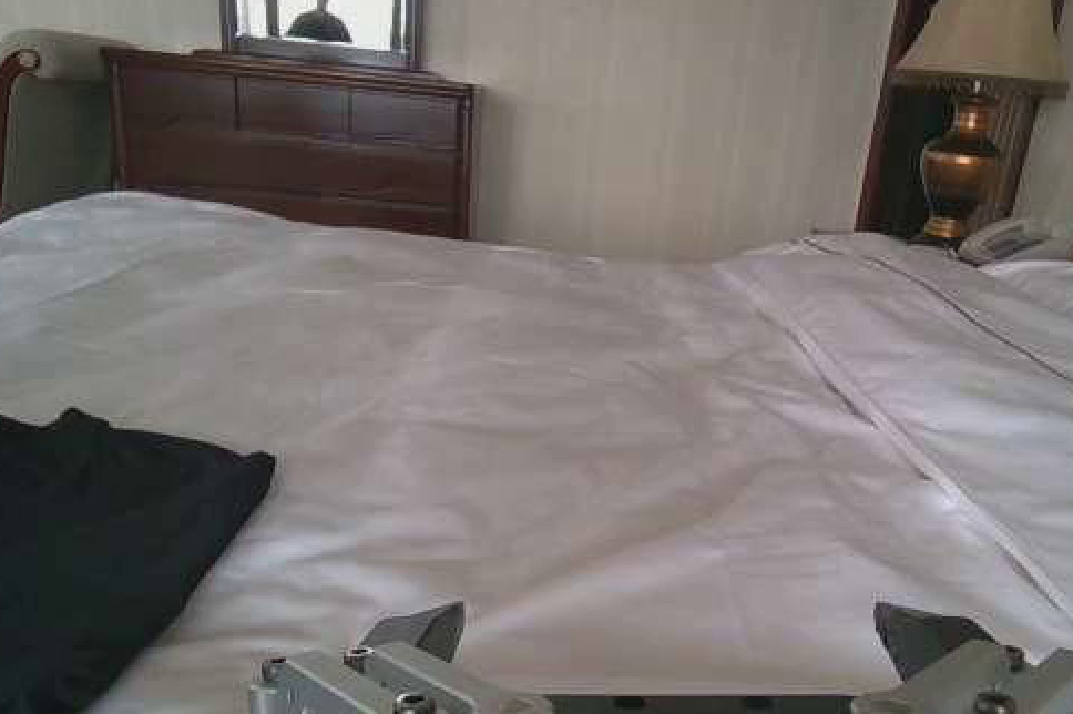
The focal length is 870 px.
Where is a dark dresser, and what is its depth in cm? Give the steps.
Location: (313, 143)
Edge pixels: (113, 120), (470, 159)
Size in the image = √((470 − 113)² + (159 − 120)²) = 359 px
True size ≈ 115.1 cm
Depth = focal length × true size ÷ size in the image = 870 × 115.1 ÷ 359 = 278.9 cm
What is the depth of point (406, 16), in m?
3.176
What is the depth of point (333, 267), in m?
1.188
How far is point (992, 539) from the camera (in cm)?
61.8
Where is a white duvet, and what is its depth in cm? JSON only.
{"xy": [668, 471], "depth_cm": 69.3}
